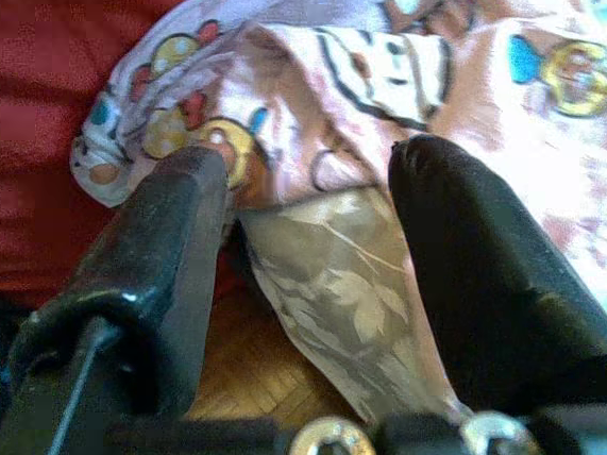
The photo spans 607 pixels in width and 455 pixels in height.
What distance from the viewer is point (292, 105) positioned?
1.311 feet

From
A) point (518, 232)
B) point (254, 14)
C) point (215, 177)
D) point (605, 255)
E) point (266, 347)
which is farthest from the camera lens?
point (266, 347)

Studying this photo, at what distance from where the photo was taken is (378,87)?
40.6 centimetres

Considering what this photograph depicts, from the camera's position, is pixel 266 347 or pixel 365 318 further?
pixel 266 347

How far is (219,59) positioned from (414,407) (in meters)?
0.390

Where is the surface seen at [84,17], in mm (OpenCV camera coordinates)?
(-216, -207, 410)

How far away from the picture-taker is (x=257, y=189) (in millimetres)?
401

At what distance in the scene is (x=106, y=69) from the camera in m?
0.471

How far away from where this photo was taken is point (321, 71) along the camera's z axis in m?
0.391

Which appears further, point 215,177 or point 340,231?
point 340,231

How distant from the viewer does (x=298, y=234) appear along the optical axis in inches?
16.58

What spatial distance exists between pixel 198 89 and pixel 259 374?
526mm

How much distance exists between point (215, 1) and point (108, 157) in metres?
0.217

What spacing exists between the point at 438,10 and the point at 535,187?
270 millimetres

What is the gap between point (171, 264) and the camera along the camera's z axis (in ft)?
0.195

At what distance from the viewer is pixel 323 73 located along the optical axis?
39.2 cm

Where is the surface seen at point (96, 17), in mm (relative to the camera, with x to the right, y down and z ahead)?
(-209, -211, 419)

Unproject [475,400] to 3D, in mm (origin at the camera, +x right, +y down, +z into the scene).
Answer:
(29, 29, 70)

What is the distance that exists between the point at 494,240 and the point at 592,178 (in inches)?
15.13

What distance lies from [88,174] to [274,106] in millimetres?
234

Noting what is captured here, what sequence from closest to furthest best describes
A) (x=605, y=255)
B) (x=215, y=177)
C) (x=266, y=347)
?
(x=215, y=177) → (x=605, y=255) → (x=266, y=347)

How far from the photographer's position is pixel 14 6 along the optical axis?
1.159 feet
